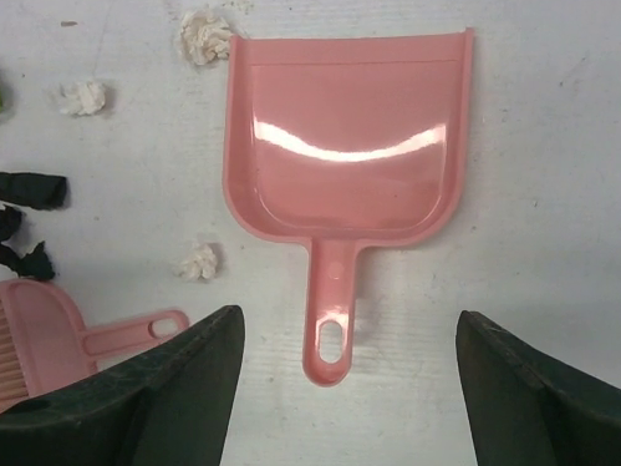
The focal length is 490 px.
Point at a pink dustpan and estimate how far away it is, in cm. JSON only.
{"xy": [346, 145], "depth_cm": 30.1}
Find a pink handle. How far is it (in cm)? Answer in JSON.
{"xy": [332, 259], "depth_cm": 27.8}
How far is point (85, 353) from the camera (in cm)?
34.3
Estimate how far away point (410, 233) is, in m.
0.286
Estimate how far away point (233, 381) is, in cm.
13.8
